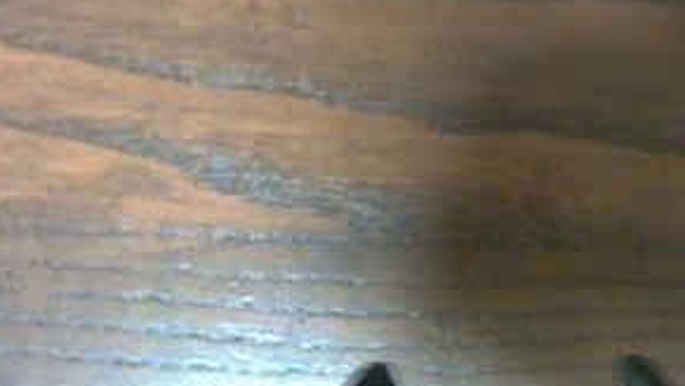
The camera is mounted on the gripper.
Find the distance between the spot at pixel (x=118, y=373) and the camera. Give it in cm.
15.2 cm
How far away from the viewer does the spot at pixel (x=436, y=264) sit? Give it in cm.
14.3 cm
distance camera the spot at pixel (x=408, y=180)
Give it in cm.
14.4 cm
